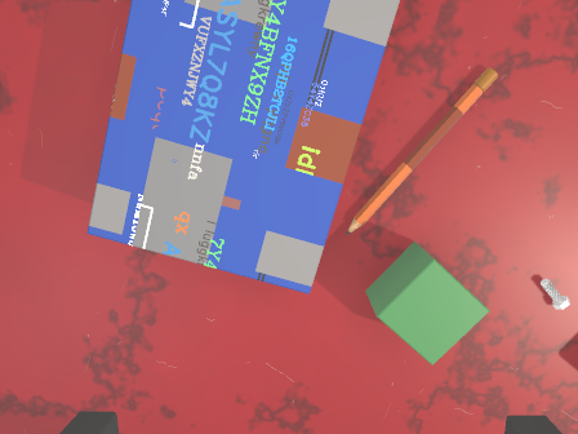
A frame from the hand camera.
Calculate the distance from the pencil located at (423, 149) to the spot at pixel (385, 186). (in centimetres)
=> ~3.3 cm.
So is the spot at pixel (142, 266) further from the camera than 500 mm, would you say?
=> No.
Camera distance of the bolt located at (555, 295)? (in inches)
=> ~12.2 in.
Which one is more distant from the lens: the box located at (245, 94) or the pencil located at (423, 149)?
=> The pencil.
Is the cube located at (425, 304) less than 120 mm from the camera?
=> No.
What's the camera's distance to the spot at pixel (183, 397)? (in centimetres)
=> ~33.6 cm.
